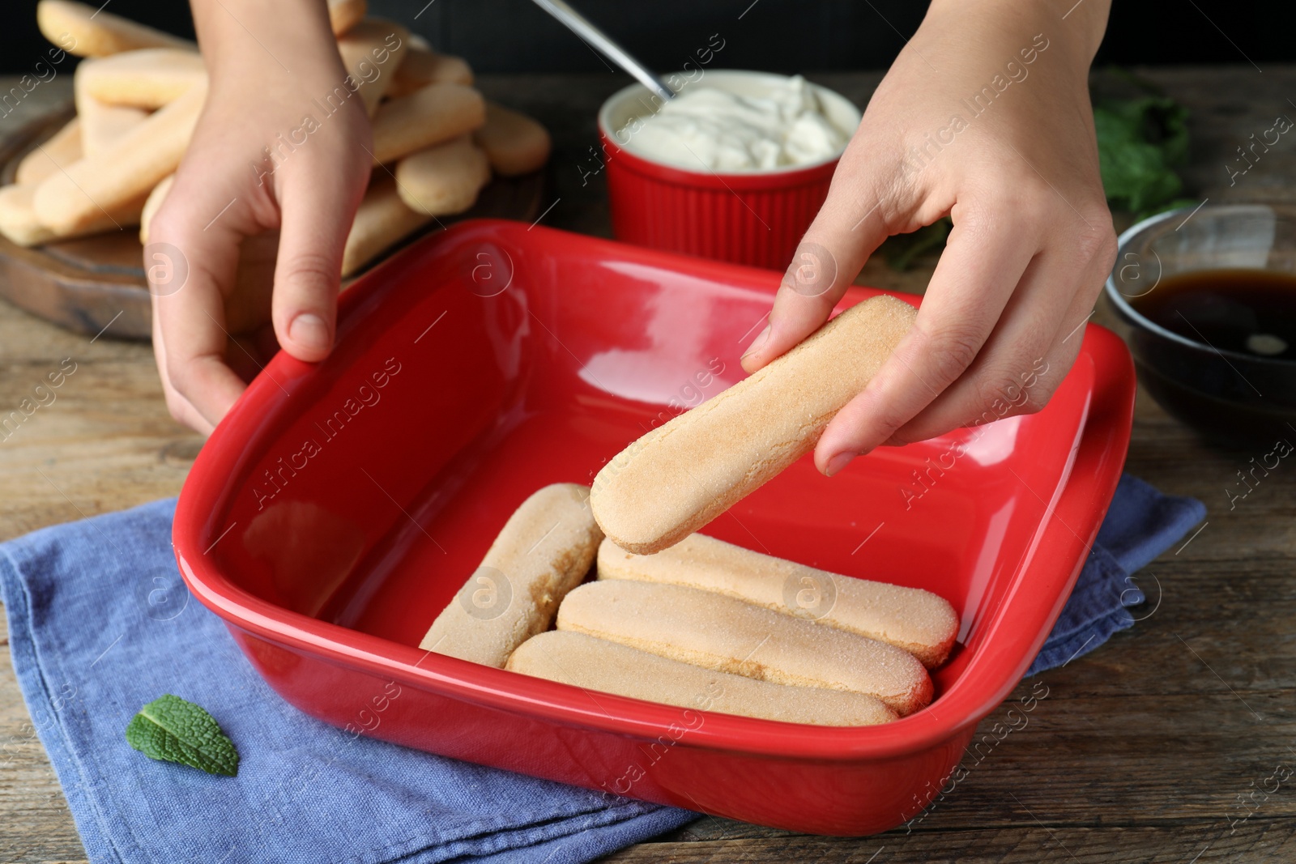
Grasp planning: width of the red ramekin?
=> 8.5 cm
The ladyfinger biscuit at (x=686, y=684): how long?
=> 10.3 cm
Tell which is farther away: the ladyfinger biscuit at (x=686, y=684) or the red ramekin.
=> the red ramekin
